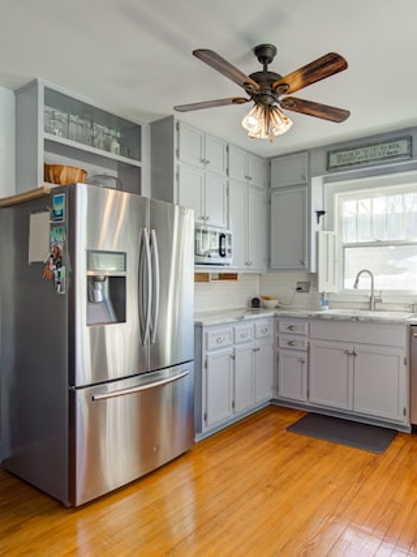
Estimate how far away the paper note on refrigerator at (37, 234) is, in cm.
234.8
